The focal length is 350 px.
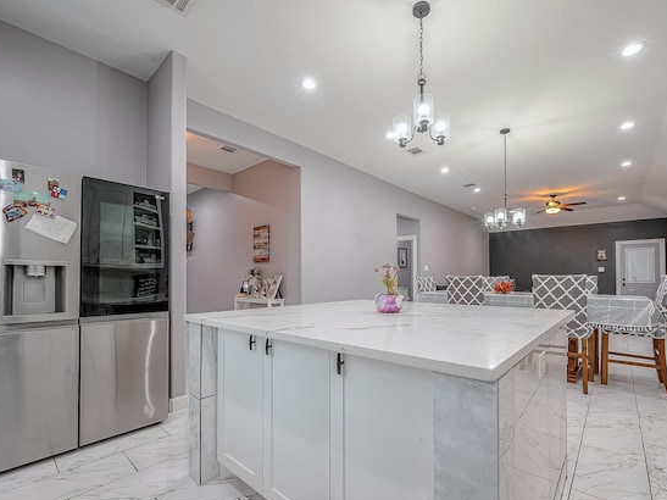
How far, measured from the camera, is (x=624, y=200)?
23.4ft

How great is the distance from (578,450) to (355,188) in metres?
4.16

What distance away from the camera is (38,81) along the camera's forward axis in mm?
2621

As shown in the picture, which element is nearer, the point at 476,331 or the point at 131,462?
the point at 476,331

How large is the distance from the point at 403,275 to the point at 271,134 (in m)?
5.11

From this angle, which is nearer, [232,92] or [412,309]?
[412,309]

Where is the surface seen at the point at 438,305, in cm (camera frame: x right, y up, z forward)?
(73, -38, 238)

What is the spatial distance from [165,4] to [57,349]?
2.24 meters

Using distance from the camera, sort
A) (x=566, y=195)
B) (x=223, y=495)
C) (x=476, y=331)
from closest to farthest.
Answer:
(x=476, y=331) → (x=223, y=495) → (x=566, y=195)

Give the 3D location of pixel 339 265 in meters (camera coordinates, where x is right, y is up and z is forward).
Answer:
(0.10, -0.22, 5.03)

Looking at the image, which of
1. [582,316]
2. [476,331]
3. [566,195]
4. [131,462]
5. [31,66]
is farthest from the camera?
[566,195]

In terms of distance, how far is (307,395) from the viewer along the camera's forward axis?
4.43 feet

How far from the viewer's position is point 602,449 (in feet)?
6.73

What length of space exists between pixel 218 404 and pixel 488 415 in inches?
56.9

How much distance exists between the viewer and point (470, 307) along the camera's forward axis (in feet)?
7.17

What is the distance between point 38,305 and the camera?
216 centimetres

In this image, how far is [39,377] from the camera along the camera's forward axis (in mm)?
2131

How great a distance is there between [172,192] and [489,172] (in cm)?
476

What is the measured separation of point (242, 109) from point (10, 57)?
5.58 ft

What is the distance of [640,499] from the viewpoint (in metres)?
1.59

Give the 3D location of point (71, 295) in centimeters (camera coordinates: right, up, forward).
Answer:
(-160, -28, 225)

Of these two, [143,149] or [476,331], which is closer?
[476,331]

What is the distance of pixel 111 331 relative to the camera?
2408 mm
